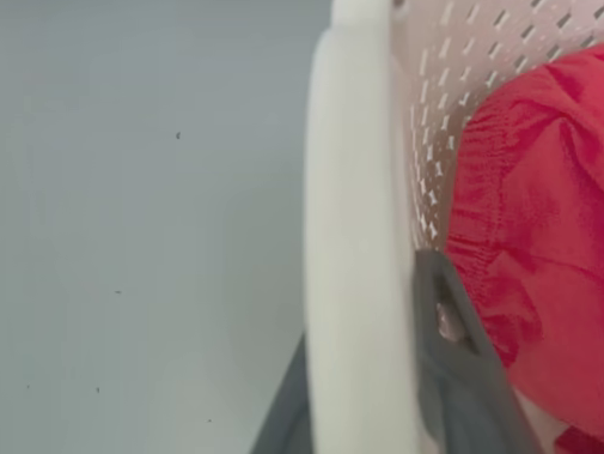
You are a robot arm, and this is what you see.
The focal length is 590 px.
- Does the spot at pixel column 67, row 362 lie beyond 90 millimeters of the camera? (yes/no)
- yes
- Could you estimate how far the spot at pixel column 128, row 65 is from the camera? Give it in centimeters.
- 24.1 centimeters
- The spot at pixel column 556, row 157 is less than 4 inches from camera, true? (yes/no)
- no
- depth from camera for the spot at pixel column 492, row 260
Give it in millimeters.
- 177 millimeters
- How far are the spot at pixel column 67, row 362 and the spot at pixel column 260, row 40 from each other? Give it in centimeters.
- 14.0 centimeters
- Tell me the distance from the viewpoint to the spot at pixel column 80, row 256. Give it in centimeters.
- 23.9 centimeters
